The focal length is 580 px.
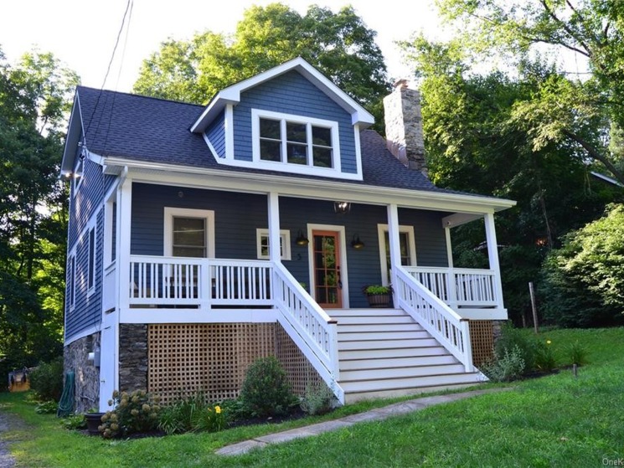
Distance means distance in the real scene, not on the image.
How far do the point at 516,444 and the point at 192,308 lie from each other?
7153 mm

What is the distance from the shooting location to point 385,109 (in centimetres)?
1675

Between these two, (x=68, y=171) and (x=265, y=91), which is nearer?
(x=265, y=91)

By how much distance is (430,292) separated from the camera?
1120 cm

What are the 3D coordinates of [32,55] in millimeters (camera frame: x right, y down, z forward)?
(-13631, -8694, 27864)

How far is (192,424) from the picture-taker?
7.85m

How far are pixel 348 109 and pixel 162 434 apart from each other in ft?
29.1

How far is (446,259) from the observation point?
596 inches

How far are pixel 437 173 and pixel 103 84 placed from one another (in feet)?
61.1

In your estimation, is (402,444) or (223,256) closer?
(402,444)

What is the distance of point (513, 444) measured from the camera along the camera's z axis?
187 inches

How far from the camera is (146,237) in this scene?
11460mm

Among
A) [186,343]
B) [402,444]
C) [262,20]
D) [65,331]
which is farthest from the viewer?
[262,20]

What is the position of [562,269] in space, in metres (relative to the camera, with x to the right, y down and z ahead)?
(7.98, 1.12, 18.44)

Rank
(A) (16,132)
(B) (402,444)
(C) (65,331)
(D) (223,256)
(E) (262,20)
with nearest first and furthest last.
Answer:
1. (B) (402,444)
2. (D) (223,256)
3. (C) (65,331)
4. (A) (16,132)
5. (E) (262,20)

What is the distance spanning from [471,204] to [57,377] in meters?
12.5

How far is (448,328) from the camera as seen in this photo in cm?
1057

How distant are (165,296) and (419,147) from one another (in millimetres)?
8943

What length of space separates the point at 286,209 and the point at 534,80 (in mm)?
15390

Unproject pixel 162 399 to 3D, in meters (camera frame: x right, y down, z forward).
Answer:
(-2.38, 2.63, 9.09)

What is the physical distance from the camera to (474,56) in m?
24.4

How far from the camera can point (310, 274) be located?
42.9ft
